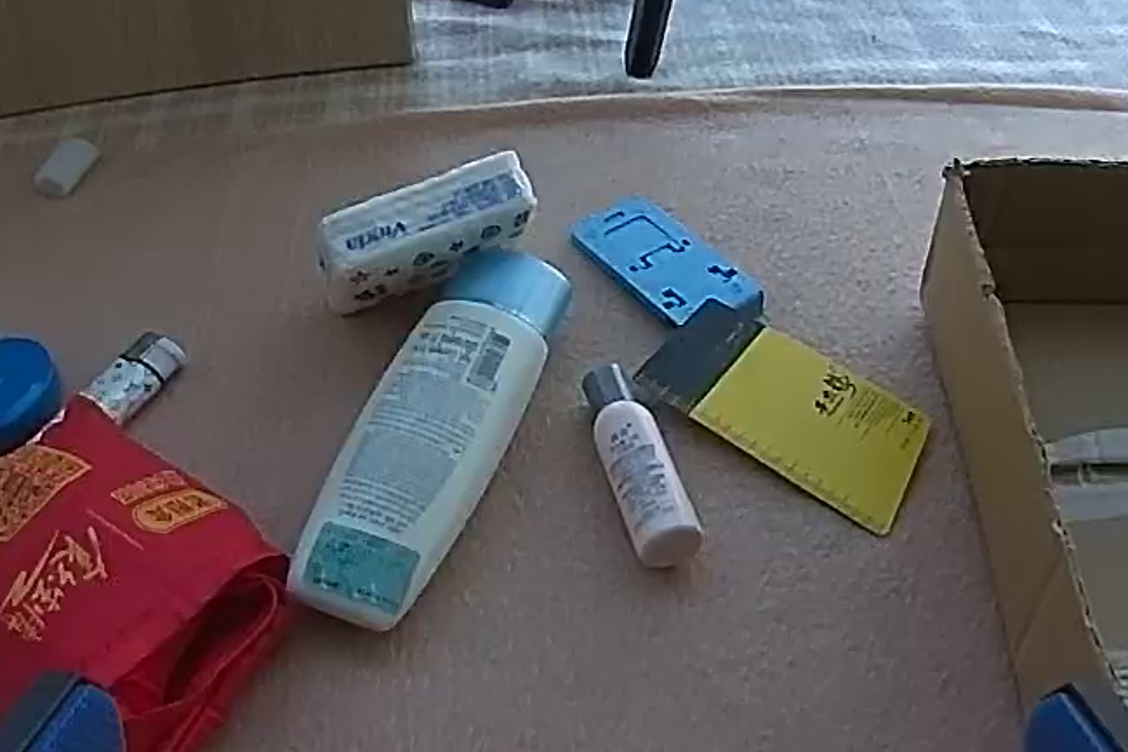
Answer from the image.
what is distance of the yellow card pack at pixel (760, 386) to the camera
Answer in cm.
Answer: 35.6 cm.
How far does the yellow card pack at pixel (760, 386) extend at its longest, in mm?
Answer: 94 mm.
